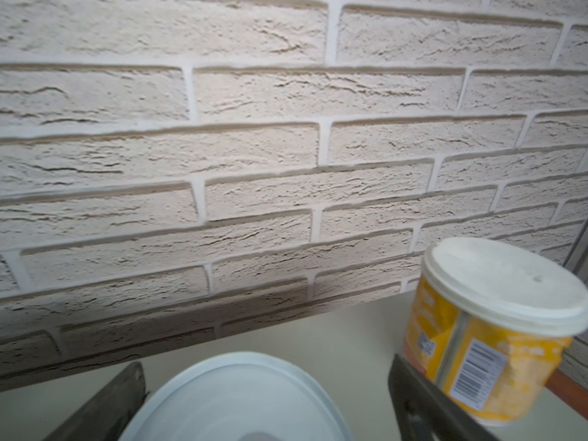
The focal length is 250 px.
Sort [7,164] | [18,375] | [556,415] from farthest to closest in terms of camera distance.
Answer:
[18,375], [7,164], [556,415]

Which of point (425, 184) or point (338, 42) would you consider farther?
point (425, 184)

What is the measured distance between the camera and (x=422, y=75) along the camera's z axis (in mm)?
297

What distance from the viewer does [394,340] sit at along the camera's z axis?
7.38 inches

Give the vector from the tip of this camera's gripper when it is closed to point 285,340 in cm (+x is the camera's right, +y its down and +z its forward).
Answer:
(0.4, 2.9, 9.0)

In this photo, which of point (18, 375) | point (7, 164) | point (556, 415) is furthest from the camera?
point (18, 375)

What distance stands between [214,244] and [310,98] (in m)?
0.180

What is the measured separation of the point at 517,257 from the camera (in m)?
0.148

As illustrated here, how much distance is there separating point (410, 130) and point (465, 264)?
8.75 inches

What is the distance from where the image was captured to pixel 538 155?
425 millimetres

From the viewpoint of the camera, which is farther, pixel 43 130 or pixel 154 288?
pixel 154 288

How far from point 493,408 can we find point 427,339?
0.129 ft

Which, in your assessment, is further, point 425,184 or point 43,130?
point 425,184

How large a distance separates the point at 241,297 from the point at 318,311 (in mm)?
129

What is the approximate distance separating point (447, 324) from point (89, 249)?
11.89 inches

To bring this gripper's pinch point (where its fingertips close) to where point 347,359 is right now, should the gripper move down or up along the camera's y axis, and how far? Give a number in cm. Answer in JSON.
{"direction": "down", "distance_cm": 3.5}

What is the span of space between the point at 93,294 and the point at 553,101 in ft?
2.076

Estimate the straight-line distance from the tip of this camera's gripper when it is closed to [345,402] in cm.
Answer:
8.2

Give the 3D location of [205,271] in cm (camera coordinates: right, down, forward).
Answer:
(-10.9, 5.8, 28.8)

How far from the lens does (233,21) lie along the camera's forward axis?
0.209 meters

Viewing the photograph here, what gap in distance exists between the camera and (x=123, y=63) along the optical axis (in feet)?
0.623

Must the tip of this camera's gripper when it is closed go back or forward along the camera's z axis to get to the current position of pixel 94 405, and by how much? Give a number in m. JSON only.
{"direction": "back", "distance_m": 0.028}

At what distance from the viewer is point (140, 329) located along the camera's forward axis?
0.930ft

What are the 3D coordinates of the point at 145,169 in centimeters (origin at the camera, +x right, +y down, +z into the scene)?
(-14.2, -4.5, 22.4)

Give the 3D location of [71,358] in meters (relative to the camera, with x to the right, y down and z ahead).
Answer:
(-0.265, 0.153, 0.263)

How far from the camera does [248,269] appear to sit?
12.25 inches

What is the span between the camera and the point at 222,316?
1.060 ft
